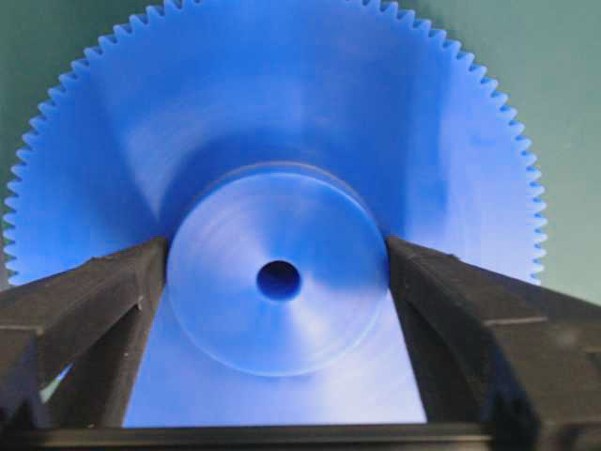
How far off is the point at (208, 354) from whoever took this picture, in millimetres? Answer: 172
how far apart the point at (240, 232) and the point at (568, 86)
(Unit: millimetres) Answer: 105
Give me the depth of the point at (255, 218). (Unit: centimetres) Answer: 16.1
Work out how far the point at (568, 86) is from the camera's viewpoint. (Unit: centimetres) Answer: 17.5
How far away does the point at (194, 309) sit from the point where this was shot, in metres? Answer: 0.168
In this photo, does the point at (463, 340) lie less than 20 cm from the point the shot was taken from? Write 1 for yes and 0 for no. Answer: 1
